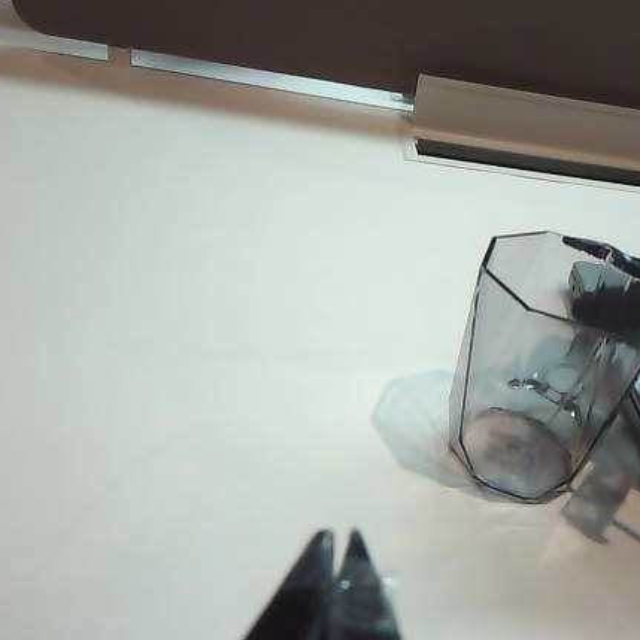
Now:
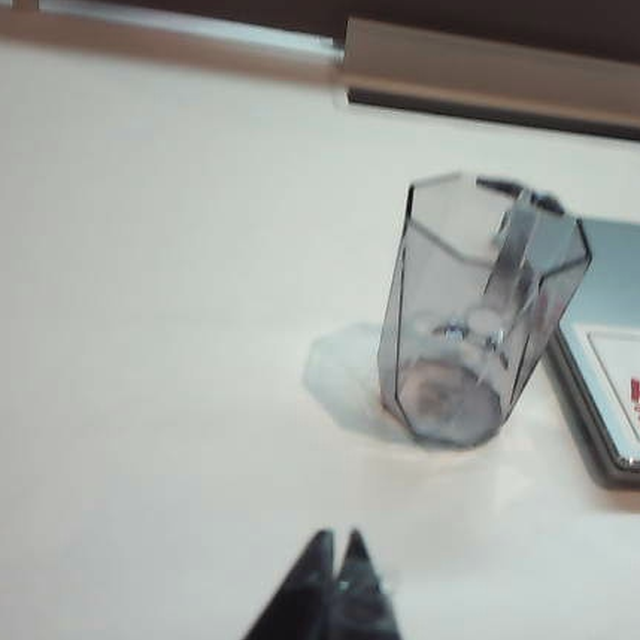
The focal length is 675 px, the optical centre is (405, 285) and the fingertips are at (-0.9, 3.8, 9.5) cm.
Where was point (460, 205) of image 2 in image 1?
[544, 262]
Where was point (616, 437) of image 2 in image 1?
out of view
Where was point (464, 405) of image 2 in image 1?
[532, 456]
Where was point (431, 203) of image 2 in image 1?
[514, 260]
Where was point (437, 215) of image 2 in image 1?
[515, 269]
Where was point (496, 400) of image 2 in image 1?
[565, 454]
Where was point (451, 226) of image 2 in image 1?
[527, 280]
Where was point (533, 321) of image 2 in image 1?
[607, 378]
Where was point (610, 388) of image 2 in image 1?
out of view
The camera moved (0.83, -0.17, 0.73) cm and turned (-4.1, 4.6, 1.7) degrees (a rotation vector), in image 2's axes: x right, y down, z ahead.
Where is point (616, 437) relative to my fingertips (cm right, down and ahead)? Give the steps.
Same point in image 1: out of view, so can't triangulate
Estimated depth ~ 30.7 cm
Right of the camera = (x - centre x) * depth / focal length = (616 - 405) * 30.7 / 675 = 9.6 cm
Down from the camera = (y - centre y) * depth / focal length = (437 - 285) * 30.7 / 675 = 6.9 cm
From the fingertips = (right, down, depth) - fingertips = (9.6, 6.9, 30.7) - (-0.9, 3.8, 9.5) = (10.5, 3.1, 21.2) cm
Between the fingers? no
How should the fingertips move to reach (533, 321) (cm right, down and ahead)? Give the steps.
Same point in image 1: (607, 378)
Lens distortion: small
With the camera's turn undone = (607, 378) rotated by (4.1, -4.6, -1.7) degrees = (550, 323)
Shift in x = 550 - 533 = 17 px
Pixels from centre = 550 - 405 = 145 px
Depth = (focal length * move right - pixels from centre * move ahead) / shift = (675 * 0.83 - 145 * 0.73) / 17 = (560.25 - 105.85) / 17 = 454.4 / 17 = 26.7 cm
Right of the camera = (x - centre x) * depth / focal length = (533 - 405) * 26.7 / 675 = 5.1 cm
Down from the camera = (y - centre y) * depth / focal length = (321 - 285) * 26.7 / 675 = 1.4 cm
From the fingertips = (right, down, depth) - fingertips = (5.1, 1.4, 26.7) - (-0.9, 3.8, 9.5) = (6.0, -2.4, 17.2) cm
Between the fingers? no
